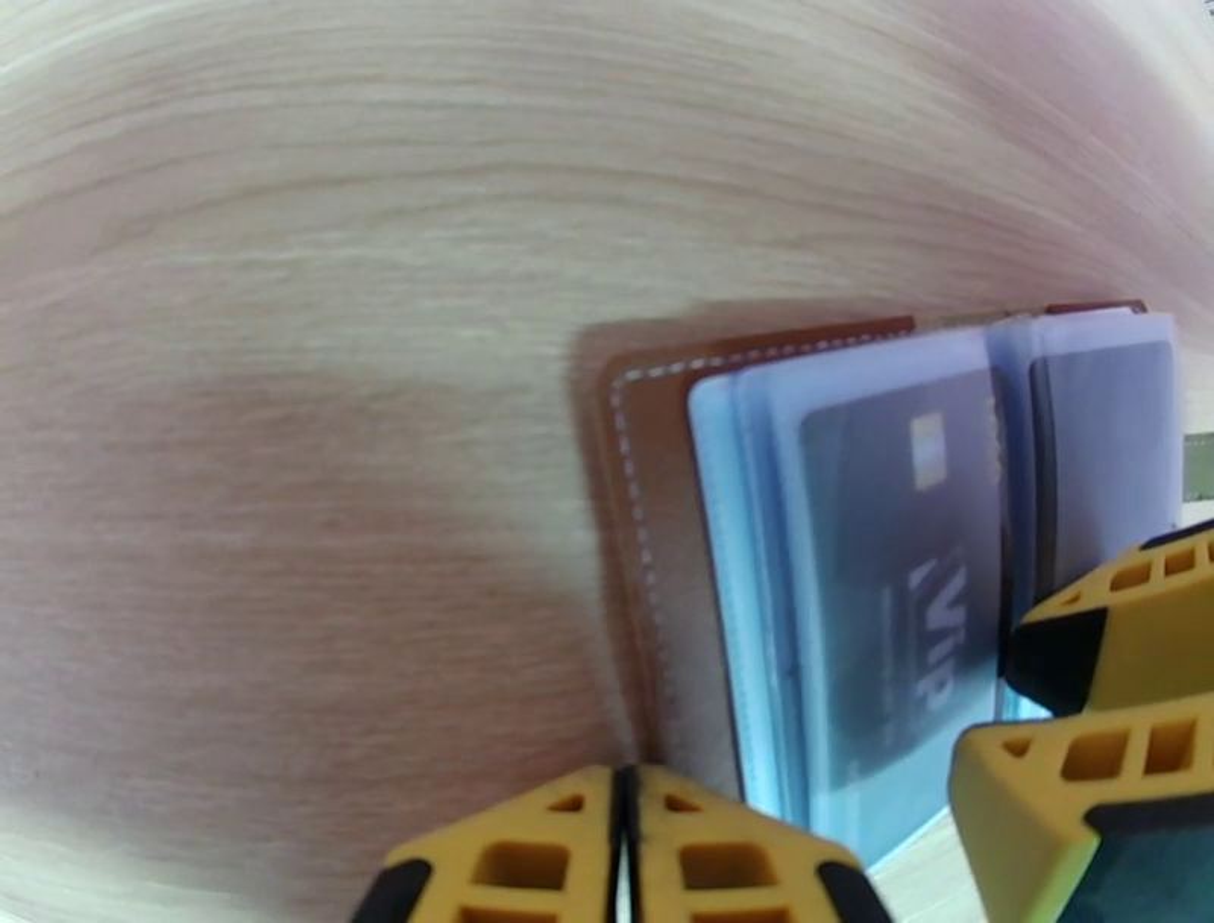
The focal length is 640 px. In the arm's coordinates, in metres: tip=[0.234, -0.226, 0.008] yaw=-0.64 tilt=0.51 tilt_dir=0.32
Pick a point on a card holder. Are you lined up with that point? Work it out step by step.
Card holder: pixel (654, 501)
Going straight down, the gripper lands at: (620, 778)
Offset right in the picture ≈ 0.003 m
Offset up in the picture ≈ 0.045 m
Picture right, in the arm's axes = (cos(yaw), sin(yaw)) = (cos(-0.64), sin(-0.64)) = (0.802, -0.597)
Picture up, in the arm's axes = (-sin(yaw), cos(yaw)) = (0.597, 0.802)
Move = offset right · picture right + offset up · picture up = 0.003 · (0.802, -0.597) + 0.045 · (0.597, 0.802) = (0.029, 0.034) m
Goal = tip + move = (0.234, -0.226) + (0.029, 0.034) = (0.263, -0.192) m
Length of the move = √(0.029² + 0.034²) = 0.045 m
Lined up (within 0.02 m)? 0.045 ≥ 0.02, so no
